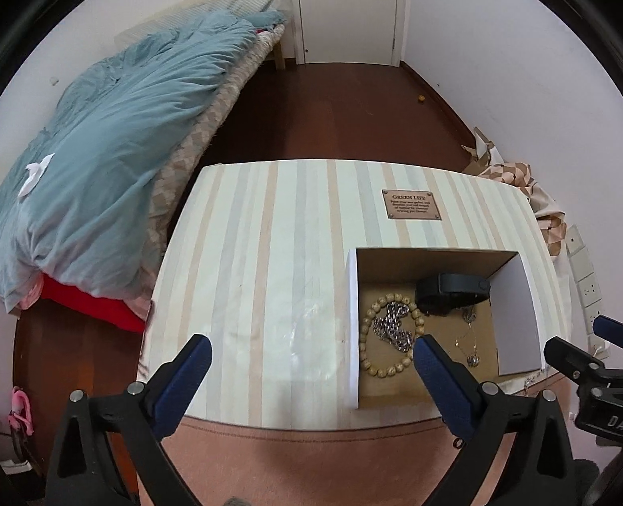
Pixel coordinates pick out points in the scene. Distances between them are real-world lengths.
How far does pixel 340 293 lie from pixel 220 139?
47.50 inches

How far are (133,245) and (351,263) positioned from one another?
285 millimetres

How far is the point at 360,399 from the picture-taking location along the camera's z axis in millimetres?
191

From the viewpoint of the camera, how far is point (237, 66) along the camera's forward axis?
0.632m

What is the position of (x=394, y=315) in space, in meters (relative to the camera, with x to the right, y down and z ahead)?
(0.082, 0.061, 0.225)

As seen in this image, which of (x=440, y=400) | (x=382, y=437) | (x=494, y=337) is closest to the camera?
(x=440, y=400)

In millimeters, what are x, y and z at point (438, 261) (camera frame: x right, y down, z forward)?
(113, 7, 199)

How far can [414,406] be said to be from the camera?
0.183m

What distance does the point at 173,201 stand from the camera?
1.295ft

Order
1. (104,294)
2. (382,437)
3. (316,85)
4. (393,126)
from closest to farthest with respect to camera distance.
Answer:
(382,437) → (104,294) → (393,126) → (316,85)

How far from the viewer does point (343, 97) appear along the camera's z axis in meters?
1.314

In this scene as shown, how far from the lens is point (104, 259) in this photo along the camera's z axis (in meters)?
0.229

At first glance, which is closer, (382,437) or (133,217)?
(382,437)

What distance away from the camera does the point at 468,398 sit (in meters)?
0.057

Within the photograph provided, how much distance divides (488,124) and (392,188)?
3.527 ft

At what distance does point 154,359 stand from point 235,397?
10.5cm

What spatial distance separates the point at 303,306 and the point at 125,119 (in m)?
0.380

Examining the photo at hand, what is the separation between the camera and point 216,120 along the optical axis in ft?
1.646

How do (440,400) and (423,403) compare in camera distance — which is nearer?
(440,400)

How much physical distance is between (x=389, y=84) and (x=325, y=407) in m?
1.962

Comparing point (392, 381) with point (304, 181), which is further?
point (304, 181)

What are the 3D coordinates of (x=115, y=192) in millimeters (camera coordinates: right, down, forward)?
(-253, -83, 236)

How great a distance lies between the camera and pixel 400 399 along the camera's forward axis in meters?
0.188
